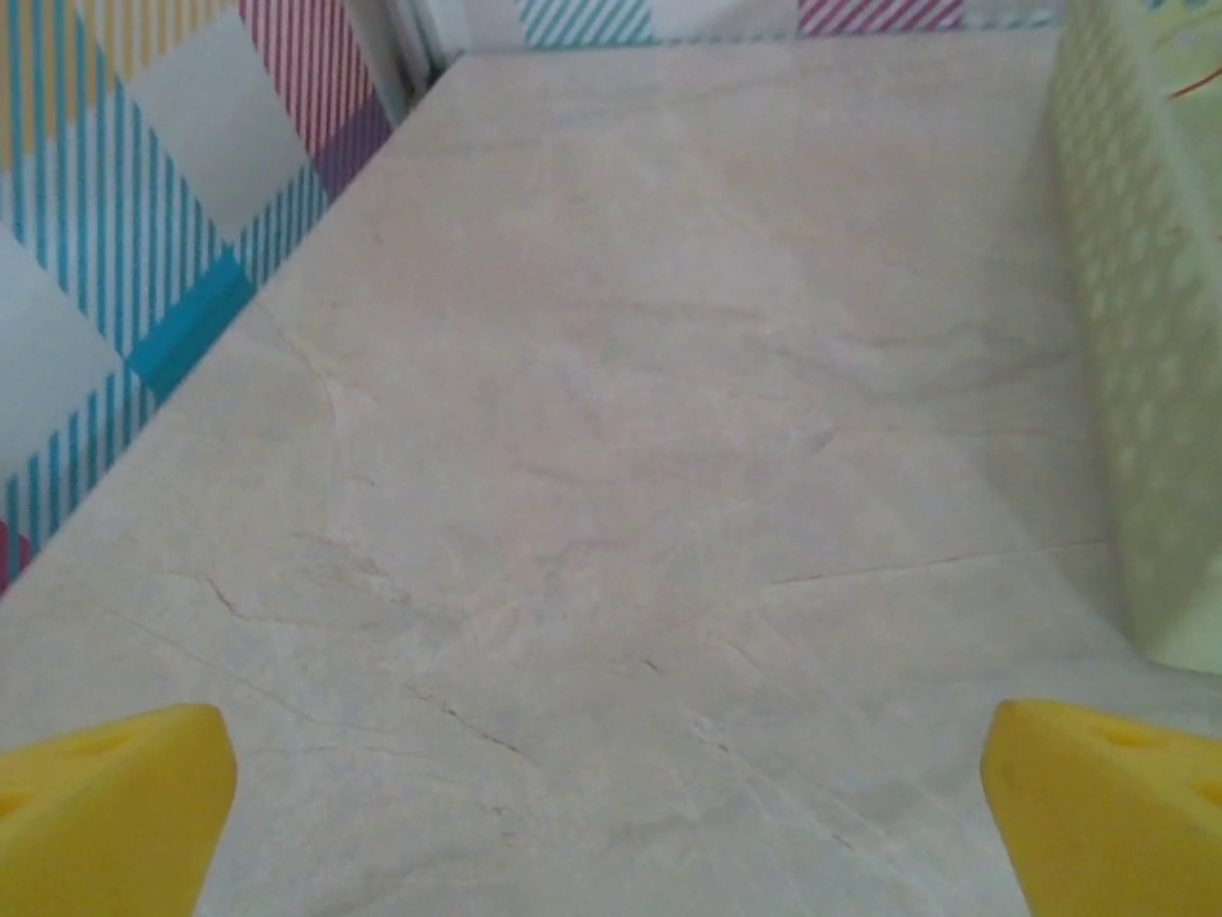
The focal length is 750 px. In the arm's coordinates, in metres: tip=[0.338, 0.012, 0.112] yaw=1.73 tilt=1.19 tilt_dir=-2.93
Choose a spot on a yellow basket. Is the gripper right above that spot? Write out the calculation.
Yellow basket: at (1138, 62)
Going straight down, the gripper lands at: (665, 907)
Gap right in the picture ~ 0.142 m
Gap up in the picture ~ 0.170 m
Picture right, in the arm's axes = (cos(yaw), sin(yaw)) = (cos(1.73), sin(1.73)) = (-0.159, 0.987)
Picture up, in the arm's axes = (-sin(yaw), cos(yaw)) = (-0.987, -0.159)
Move = gap right * picture right + gap up * picture up = 0.142 * (-0.159, 0.987) + 0.170 * (-0.987, -0.159) = (-0.190, 0.113) m
Target = tip + move = (0.338, 0.012) + (-0.190, 0.113) = (0.148, 0.125) m
Length of the move = sqrt((-0.190)**2 + 0.113**2) = 0.221 m
Lined up (within 0.02 m)? 0.221 >= 0.02, so no
